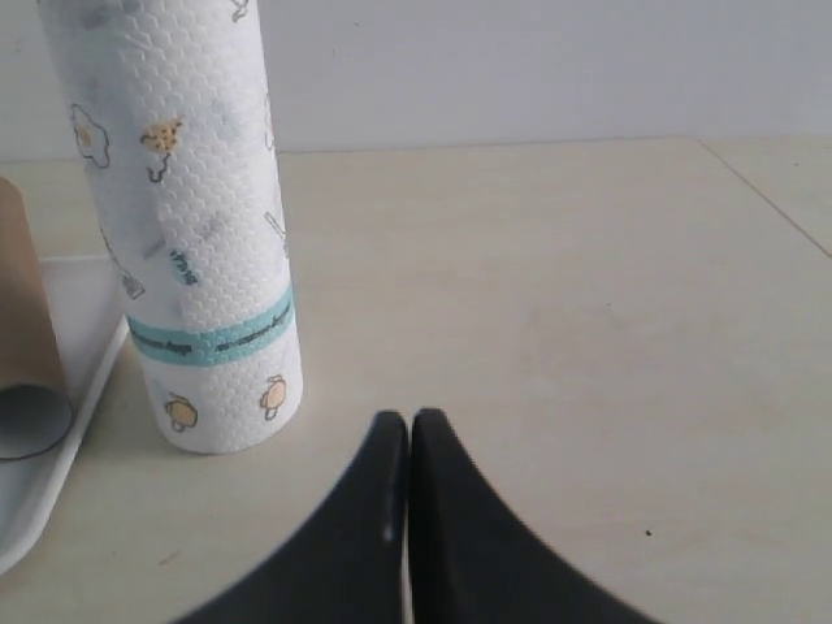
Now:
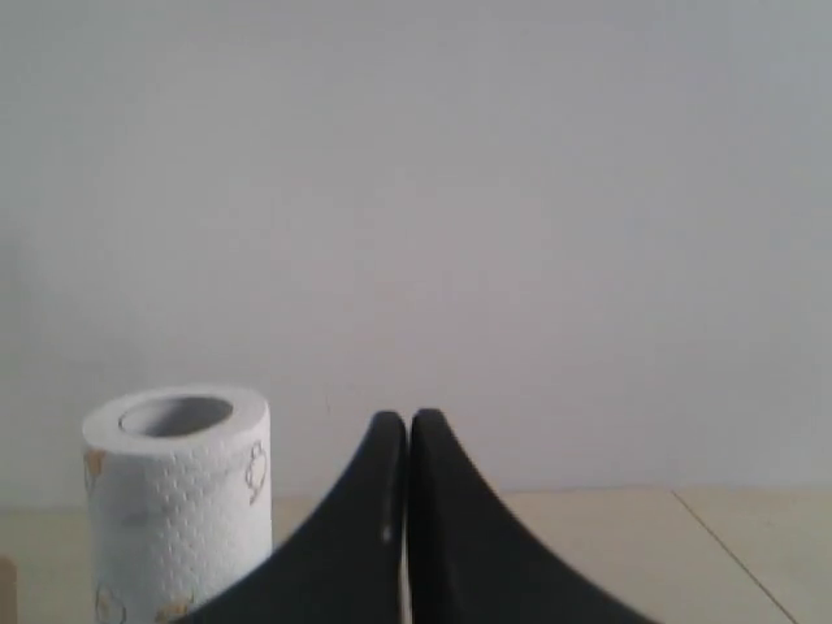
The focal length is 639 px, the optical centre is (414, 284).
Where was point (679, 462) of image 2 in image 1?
[709, 115]
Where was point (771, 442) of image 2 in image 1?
[813, 92]
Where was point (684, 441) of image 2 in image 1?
[719, 91]
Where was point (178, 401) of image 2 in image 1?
out of view
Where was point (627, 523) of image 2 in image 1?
[646, 173]
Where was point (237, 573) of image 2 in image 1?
[230, 113]
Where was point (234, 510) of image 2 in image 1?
[216, 30]
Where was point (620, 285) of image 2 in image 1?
out of view
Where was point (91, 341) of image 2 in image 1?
out of view
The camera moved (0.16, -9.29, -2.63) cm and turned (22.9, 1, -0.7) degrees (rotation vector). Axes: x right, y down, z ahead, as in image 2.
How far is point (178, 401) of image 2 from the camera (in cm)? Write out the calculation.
Same point in image 1: out of view, so can't triangulate
Estimated depth ~ 32.3 cm
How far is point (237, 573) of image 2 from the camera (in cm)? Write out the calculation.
Same point in image 1: (230, 113)
Lens distortion: small
With the camera's turn undone = (230, 113) rotated by (-22.9, -1, 0.7) degrees = (223, 370)
Parallax in y = 370 - 573 = -203 px
Pixels from centre = 370 - 284 = 86 px
Depth = (focal length * move down - pixels from centre * move ahead) / parallax = (639 * (-9.29) - 86 * (-2.63)) / (-203) = (-5936.31 - (-226.18)) / (-203) = -5710.13 / (-203) = 28.1 cm
